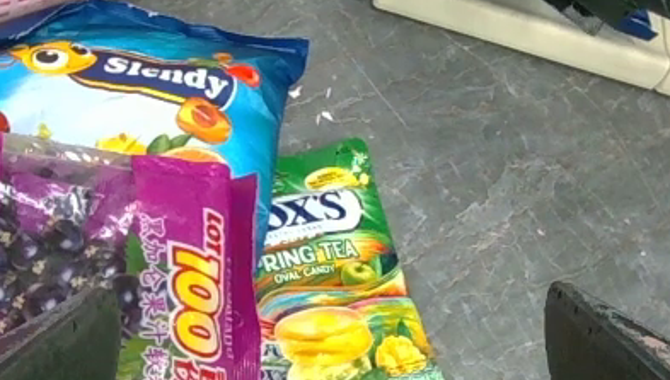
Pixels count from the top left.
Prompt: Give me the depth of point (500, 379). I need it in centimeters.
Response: 42.9 centimeters

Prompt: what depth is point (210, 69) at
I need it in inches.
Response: 15.6 inches

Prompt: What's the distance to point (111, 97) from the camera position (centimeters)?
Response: 36.8 centimeters

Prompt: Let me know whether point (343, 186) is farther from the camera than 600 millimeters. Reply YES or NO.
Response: NO

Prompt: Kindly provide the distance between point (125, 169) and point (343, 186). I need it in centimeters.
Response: 16.8 centimeters

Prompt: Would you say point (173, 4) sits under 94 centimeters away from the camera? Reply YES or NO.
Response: YES

